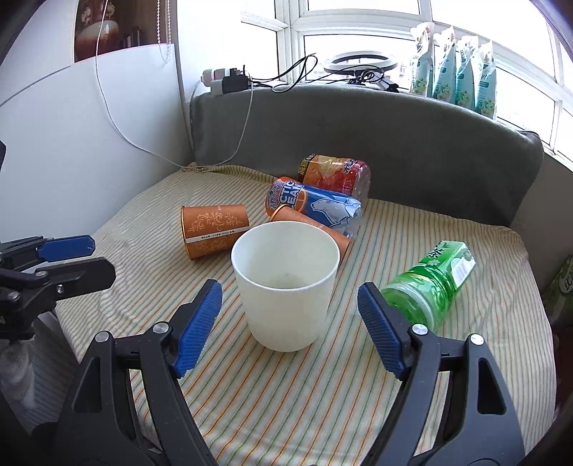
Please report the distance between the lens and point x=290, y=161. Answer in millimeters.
436
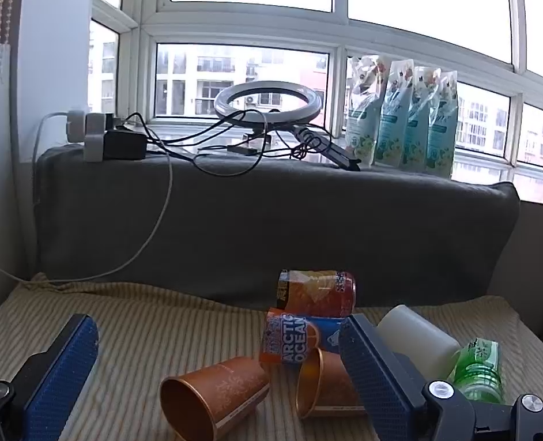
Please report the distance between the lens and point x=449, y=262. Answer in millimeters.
554
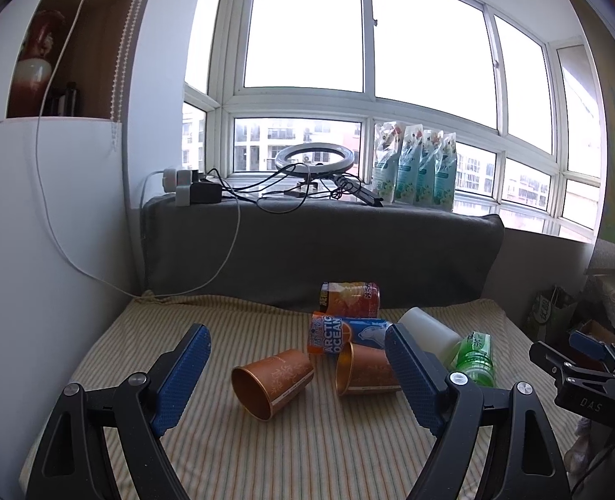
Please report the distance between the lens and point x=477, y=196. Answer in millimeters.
1241
